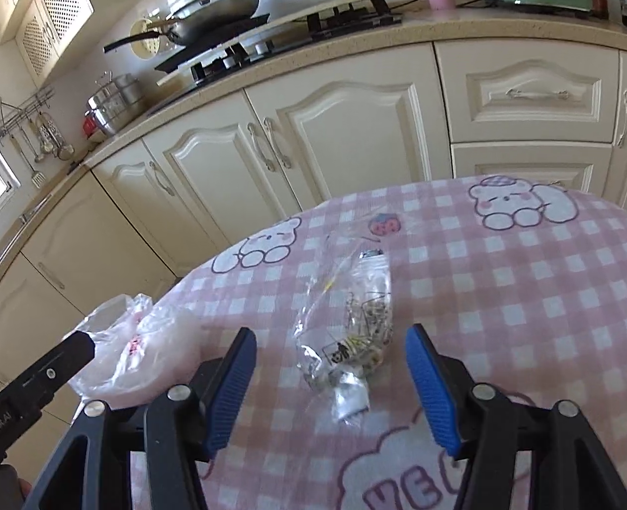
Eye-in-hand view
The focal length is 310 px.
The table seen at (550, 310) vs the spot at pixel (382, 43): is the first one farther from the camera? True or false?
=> false
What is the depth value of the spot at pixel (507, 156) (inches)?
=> Estimated at 21.0in.
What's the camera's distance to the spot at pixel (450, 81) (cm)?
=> I'd say 46.5cm.
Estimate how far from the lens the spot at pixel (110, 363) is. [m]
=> About 0.153m.
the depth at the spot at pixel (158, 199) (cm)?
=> Maybe 97.9cm.
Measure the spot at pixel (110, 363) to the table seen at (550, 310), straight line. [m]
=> Roughly 0.254m.
